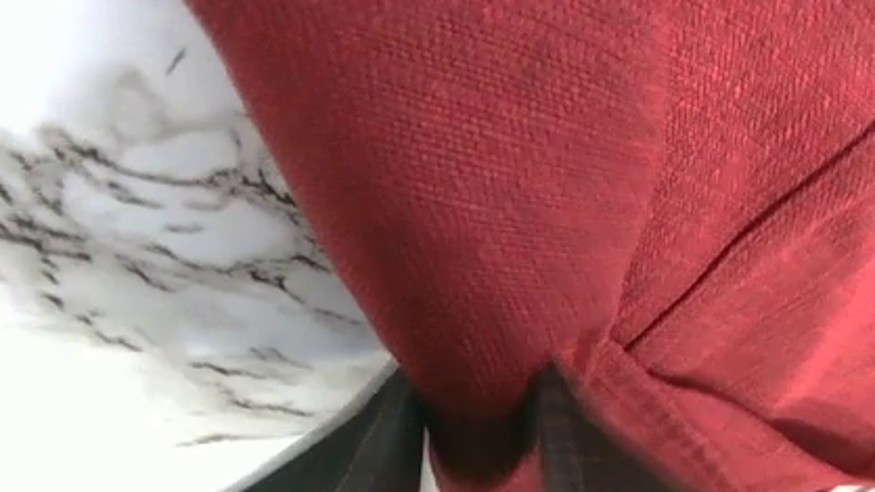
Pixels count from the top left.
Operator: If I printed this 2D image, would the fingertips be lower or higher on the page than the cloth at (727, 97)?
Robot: lower
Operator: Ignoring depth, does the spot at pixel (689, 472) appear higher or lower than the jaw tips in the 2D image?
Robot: lower
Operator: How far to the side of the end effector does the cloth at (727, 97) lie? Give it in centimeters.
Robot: right 4.1 cm
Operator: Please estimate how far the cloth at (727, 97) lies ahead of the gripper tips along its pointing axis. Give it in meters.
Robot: 0.027 m
